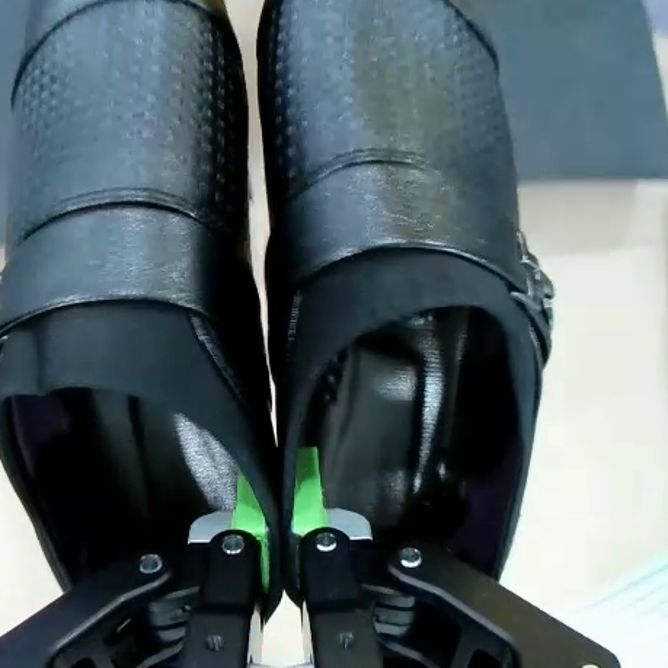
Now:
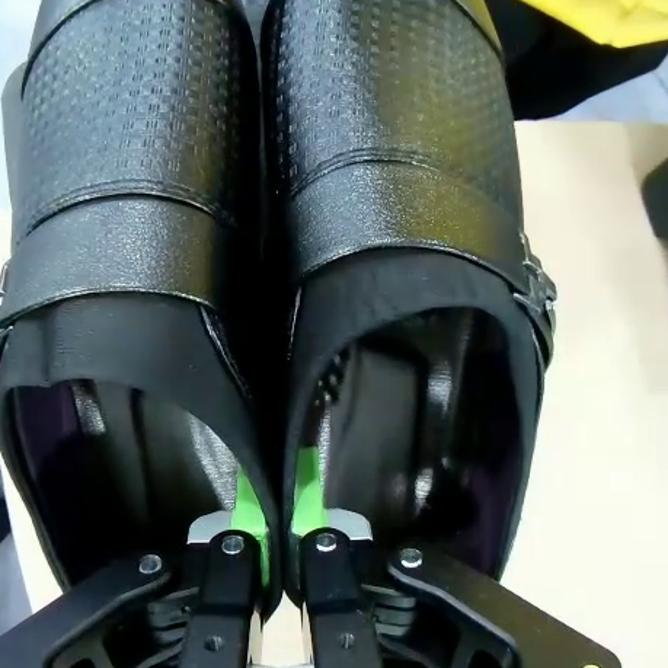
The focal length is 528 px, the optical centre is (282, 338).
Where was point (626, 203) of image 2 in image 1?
hidden
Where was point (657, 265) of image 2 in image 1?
hidden
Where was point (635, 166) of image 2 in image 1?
hidden
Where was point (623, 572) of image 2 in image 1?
hidden
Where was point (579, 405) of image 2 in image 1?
hidden
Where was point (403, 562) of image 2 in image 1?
on the gripper
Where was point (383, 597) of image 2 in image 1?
on the gripper
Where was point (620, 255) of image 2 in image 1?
hidden
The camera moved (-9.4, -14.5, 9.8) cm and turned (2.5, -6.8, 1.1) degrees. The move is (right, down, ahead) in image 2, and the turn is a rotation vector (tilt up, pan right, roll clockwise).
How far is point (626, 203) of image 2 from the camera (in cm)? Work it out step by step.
Same point in image 1: hidden, so can't triangulate
Depth by eye ≈ 32.4 cm
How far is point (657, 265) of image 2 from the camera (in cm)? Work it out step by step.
Same point in image 1: hidden, so can't triangulate
Depth by eye ≈ 31.8 cm
